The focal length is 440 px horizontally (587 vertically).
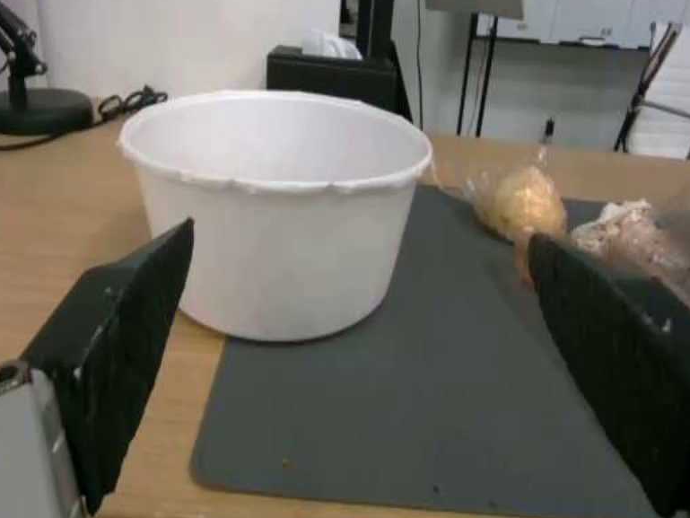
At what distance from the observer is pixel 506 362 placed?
1.021 feet

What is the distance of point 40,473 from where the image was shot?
0.197ft

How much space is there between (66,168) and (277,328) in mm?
384

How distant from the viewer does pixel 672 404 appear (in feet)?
0.260

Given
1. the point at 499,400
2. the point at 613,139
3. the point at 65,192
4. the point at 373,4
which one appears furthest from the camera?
the point at 613,139

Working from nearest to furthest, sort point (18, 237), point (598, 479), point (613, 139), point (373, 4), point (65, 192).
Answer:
point (598, 479) → point (18, 237) → point (65, 192) → point (373, 4) → point (613, 139)

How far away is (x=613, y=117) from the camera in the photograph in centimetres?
308.0

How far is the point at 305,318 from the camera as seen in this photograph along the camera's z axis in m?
0.291

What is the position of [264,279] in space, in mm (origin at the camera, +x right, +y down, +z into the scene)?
(-51, 9, 270)

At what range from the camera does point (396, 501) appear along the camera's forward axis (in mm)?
221

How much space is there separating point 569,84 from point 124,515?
3.382 m

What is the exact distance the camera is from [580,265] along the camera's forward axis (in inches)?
4.10

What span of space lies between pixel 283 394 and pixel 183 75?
2.174 feet

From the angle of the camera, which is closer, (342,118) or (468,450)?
(468,450)

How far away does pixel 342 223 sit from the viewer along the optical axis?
265 millimetres

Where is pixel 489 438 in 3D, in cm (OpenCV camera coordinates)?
(8.3, 7.8, 25.6)

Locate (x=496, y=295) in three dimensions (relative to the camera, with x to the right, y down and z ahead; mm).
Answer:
(129, 23, 377)

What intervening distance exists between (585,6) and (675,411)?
3.162m

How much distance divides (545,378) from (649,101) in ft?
7.838

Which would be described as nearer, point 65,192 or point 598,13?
point 65,192

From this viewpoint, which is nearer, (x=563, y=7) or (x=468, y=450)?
(x=468, y=450)

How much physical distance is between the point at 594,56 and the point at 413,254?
3.147 m

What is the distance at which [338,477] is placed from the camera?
0.746ft
